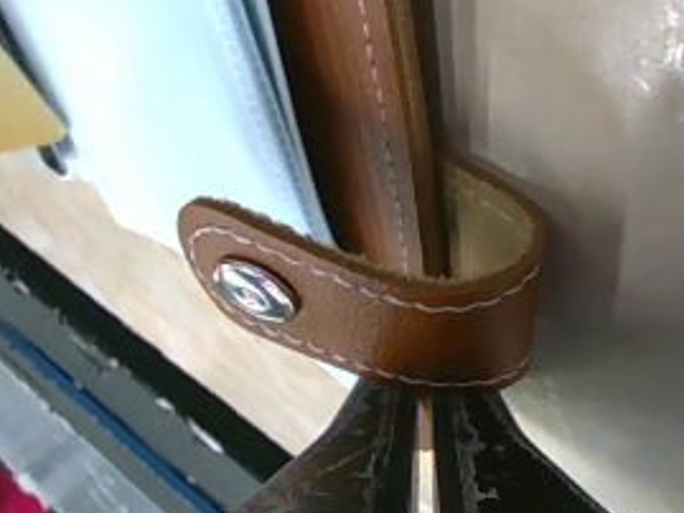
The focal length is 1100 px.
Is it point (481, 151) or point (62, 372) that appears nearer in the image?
point (481, 151)

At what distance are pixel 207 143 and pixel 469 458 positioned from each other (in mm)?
55

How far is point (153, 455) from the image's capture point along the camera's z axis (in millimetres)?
386

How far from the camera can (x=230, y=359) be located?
0.243 m

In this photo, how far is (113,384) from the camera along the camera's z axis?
1.174ft

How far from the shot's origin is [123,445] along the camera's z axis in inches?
15.64

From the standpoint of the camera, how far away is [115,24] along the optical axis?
5.17 inches

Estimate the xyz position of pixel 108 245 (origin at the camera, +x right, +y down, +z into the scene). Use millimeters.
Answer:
(-51, -3, 251)

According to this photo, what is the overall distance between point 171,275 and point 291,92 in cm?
12.0

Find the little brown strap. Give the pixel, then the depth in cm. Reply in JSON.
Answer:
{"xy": [364, 300], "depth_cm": 11.0}

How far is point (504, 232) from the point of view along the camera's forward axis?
11.2 cm

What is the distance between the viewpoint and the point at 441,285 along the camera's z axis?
0.351 ft

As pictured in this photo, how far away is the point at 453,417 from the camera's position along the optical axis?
0.367 feet

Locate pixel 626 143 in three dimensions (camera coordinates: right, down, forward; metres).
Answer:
(0.025, -0.010, 0.092)

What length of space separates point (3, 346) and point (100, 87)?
328mm

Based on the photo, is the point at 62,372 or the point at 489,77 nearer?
the point at 489,77
